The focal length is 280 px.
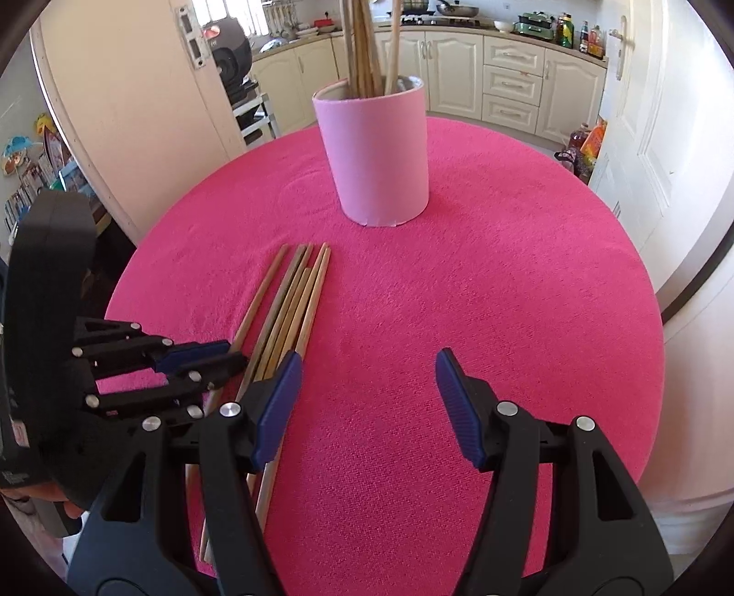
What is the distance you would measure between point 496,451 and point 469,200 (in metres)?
0.22

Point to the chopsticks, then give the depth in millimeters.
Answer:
(294,303), 197 millimeters

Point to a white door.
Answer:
(652, 138)

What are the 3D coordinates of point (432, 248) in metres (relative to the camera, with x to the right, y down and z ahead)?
(0.049, -0.026, 0.212)

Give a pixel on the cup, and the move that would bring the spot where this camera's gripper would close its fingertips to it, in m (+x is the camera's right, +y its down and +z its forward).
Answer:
[376,165], offset (0.004, -0.119, 0.058)

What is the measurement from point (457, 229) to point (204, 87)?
0.50m

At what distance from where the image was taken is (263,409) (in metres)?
0.08

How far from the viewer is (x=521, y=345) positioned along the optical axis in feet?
0.51

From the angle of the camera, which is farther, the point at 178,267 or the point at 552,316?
the point at 178,267

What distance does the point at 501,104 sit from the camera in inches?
60.63

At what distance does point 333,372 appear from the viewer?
0.541ft

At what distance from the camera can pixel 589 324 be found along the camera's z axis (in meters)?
0.15

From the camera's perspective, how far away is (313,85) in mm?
1830

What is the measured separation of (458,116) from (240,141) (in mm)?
1904

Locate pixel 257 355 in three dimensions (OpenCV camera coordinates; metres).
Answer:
(-0.074, 0.049, 0.175)

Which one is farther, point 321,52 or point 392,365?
point 321,52

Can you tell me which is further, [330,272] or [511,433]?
[330,272]

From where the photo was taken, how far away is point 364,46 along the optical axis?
174 millimetres

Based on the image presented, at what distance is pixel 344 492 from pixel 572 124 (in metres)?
2.17

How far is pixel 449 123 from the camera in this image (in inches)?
13.68
